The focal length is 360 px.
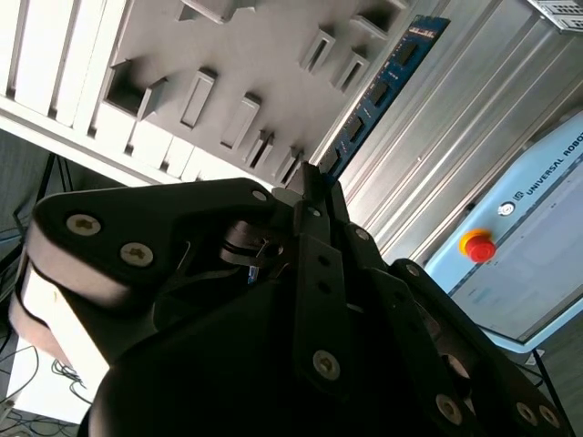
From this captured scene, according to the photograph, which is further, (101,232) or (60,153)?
(60,153)

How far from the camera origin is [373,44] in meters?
0.325

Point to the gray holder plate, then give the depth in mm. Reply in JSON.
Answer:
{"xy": [247, 46], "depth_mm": 324}

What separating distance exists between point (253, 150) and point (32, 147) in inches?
48.14

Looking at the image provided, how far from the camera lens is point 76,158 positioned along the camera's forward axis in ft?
1.265

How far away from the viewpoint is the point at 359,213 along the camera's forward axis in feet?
1.394

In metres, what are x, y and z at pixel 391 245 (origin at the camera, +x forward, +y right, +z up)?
(0.448, 0.125, -0.037)

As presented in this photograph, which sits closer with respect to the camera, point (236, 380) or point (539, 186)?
point (236, 380)

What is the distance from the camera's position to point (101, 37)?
325 millimetres

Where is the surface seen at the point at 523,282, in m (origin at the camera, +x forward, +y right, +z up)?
(0.445, 0.290, -0.084)

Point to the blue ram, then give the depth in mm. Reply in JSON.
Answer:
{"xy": [382, 86], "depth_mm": 152}

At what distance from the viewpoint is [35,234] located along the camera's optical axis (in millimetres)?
71

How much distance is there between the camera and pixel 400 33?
0.324 metres

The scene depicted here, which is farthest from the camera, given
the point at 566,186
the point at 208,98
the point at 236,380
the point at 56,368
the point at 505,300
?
the point at 56,368

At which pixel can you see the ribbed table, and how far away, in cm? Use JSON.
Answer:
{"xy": [455, 127], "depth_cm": 37.2}

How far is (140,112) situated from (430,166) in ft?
0.977

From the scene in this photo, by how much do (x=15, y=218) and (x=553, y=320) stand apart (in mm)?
1619

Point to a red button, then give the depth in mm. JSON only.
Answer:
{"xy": [475, 247], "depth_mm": 384}

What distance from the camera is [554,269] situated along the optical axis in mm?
439

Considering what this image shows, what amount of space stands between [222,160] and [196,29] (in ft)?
0.421

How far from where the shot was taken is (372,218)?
1.405 ft

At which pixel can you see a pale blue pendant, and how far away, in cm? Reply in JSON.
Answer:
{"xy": [537, 256], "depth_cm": 42.4}
